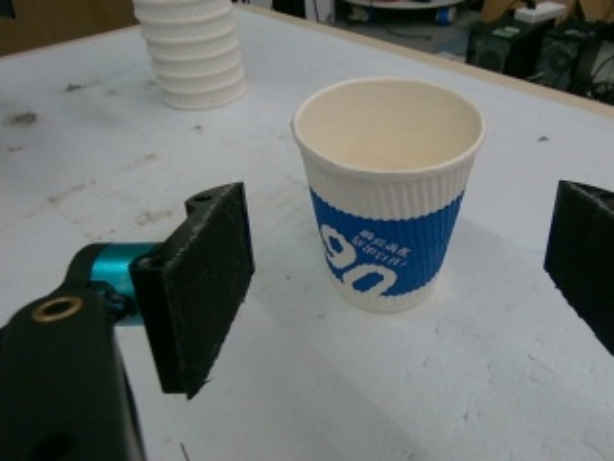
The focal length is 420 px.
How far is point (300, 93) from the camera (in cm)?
39.7
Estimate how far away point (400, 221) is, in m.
0.155
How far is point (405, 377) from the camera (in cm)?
18.1
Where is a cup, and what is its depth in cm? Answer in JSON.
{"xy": [388, 131], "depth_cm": 20.2}
